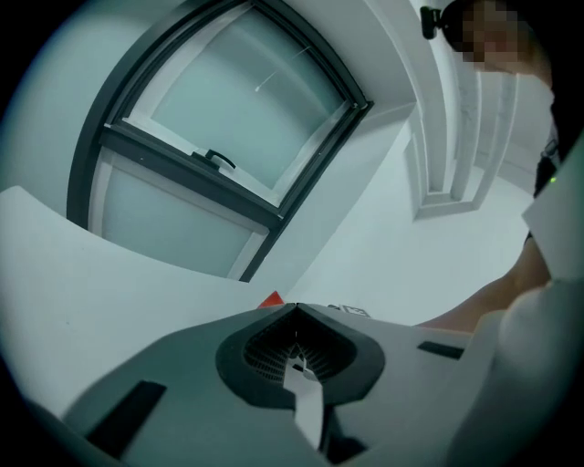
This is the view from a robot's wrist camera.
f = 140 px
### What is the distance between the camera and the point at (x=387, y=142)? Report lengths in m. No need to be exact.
0.43 metres

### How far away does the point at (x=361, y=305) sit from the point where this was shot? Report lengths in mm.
1078 millimetres

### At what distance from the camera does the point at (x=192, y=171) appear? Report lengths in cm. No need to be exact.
41 centimetres

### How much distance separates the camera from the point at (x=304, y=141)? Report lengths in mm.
593 millimetres

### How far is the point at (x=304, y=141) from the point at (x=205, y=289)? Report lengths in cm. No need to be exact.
70 centimetres

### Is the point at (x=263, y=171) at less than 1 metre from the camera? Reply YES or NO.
YES

